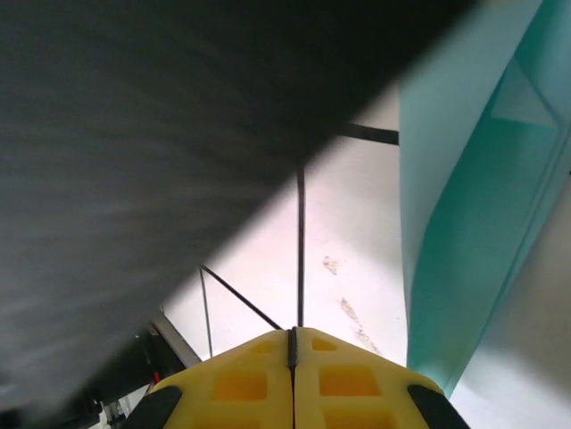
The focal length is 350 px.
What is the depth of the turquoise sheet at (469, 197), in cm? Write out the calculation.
Physical size ≈ 3.7 cm
Edges: (401, 197), (557, 197)
Apparent size = 557 − 401 = 156 px
Depth = focal length × physical size / apparent size = 350 × 3.7 / 156 = 8.3 cm
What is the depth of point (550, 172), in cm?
7.4
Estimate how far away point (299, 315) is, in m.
0.160
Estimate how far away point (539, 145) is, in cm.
7.5
